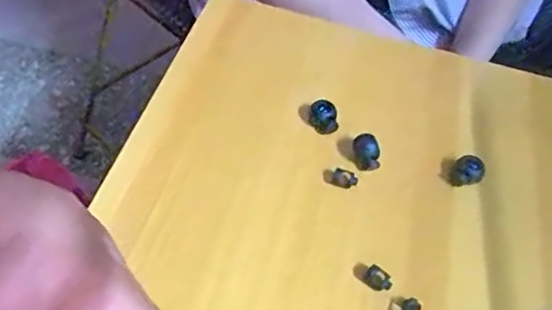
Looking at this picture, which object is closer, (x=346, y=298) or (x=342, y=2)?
(x=346, y=298)

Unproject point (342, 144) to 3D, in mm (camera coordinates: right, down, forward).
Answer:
(37, -6, 330)

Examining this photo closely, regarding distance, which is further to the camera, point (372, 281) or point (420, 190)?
point (420, 190)

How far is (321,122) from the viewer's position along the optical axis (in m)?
0.336

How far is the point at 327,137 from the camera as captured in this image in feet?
1.099

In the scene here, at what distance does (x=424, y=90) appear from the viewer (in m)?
0.360

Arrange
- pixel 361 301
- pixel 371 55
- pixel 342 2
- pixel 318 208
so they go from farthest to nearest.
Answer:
pixel 342 2 > pixel 371 55 > pixel 318 208 > pixel 361 301

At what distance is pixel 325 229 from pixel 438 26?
0.356 m

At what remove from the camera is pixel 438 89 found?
36.2 cm

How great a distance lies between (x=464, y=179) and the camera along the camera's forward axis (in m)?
0.318

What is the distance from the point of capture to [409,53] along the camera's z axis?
390 mm

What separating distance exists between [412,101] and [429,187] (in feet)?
0.203

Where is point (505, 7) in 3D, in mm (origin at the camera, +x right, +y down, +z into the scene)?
(262, -168, 668)

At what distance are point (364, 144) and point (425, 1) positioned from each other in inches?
11.56

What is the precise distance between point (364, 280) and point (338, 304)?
1.7 cm

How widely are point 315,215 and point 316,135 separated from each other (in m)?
0.051

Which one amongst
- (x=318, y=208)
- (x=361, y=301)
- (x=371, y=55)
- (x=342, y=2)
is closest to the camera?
(x=361, y=301)

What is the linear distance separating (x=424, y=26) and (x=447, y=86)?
9.68 inches

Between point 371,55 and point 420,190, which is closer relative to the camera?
point 420,190

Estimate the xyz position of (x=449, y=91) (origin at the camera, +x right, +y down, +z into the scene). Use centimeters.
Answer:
(10.7, -3.9, 36.0)

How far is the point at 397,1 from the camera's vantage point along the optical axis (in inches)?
22.31

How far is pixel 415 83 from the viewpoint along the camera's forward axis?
36.4 centimetres

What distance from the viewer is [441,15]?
22.45 inches
